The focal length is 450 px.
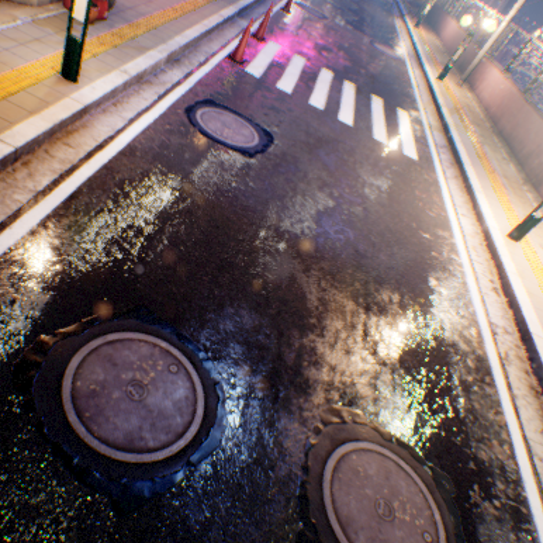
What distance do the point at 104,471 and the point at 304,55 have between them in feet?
39.3

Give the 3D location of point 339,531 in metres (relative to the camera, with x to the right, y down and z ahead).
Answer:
(0.45, 1.81, 3.21)

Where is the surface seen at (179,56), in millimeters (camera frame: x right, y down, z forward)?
(-1743, -3972, 8189)

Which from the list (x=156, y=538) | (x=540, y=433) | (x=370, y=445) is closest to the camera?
(x=156, y=538)

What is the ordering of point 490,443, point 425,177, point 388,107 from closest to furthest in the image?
1. point 490,443
2. point 425,177
3. point 388,107

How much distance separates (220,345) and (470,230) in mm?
6068

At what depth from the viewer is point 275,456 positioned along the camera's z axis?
3.37 m

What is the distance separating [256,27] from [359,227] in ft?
27.5

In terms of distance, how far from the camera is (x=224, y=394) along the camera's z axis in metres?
3.54

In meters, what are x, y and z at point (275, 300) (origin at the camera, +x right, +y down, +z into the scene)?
(0.01, 0.29, 4.62)

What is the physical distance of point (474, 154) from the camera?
11440 millimetres

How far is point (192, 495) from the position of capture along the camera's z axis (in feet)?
9.43

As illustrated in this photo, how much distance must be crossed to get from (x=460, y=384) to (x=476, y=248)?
349cm

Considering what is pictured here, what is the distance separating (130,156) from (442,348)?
14.0ft

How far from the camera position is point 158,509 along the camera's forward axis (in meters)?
2.71

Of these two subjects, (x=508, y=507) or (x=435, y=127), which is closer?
(x=508, y=507)

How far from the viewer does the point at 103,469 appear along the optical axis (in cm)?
272

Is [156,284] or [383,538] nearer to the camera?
[383,538]

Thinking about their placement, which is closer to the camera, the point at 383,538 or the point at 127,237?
the point at 383,538

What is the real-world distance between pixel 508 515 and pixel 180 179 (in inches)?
183

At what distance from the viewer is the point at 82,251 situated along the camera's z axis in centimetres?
387

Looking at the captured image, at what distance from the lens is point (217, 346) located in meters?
3.84

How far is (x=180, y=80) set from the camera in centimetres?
750
